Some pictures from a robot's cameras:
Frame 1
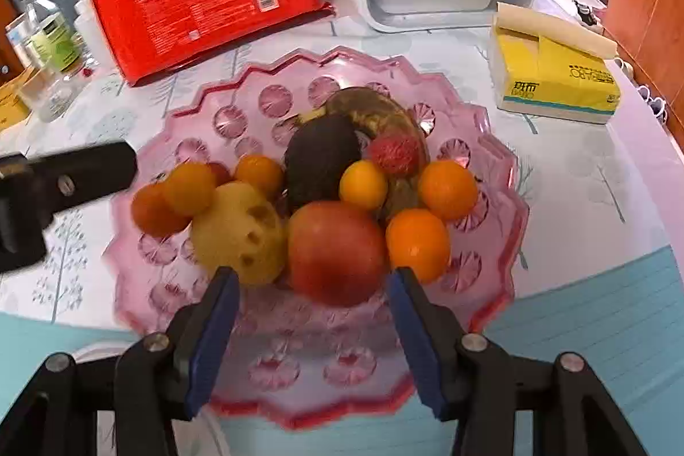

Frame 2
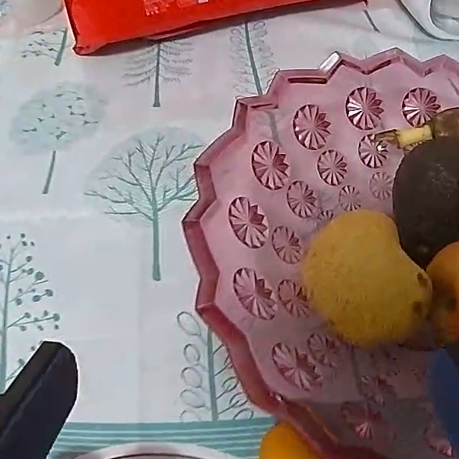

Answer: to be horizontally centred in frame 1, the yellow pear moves right.
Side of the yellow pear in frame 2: right.
